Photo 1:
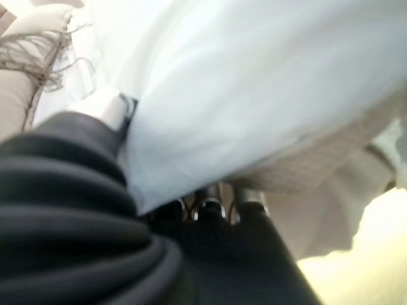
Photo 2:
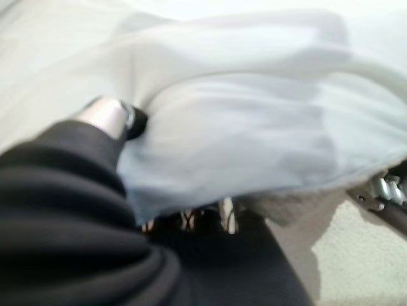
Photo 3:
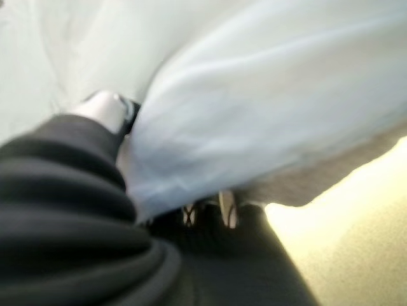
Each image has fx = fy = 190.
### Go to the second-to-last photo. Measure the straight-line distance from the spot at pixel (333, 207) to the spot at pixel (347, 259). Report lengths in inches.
2.9

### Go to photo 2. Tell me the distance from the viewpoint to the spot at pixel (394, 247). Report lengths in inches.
10.3

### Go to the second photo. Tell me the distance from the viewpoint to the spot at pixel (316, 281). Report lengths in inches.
10.2

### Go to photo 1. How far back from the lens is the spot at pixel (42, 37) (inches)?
34.4

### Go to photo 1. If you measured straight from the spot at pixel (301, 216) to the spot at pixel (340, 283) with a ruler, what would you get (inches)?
9.2

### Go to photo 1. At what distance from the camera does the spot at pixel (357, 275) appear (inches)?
16.7

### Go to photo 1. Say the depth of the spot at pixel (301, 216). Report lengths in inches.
14.4

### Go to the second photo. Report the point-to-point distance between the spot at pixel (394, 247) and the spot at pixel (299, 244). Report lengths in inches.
5.7

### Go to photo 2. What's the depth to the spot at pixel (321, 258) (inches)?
10.2

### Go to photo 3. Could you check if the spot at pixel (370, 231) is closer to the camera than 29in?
yes

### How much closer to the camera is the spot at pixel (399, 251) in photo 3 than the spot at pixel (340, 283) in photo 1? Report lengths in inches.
3.0

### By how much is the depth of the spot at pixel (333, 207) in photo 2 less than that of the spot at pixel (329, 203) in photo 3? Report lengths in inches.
5.5

